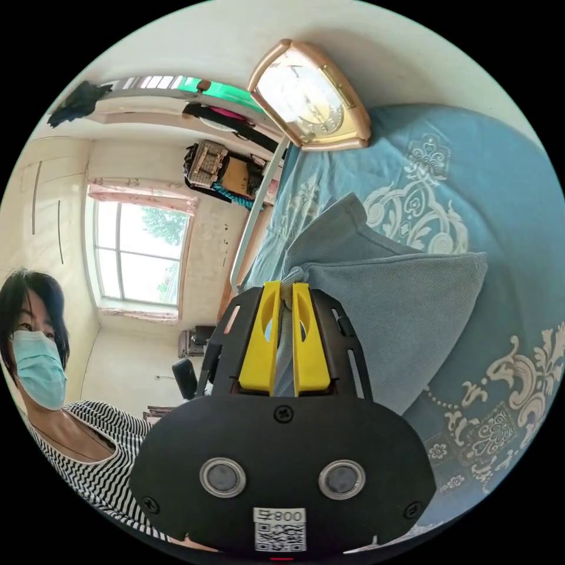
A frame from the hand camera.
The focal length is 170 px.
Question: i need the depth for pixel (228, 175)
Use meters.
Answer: 2.110 meters.

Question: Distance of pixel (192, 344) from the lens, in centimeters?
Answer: 434.5 centimeters.

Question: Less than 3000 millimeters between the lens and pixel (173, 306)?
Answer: No.

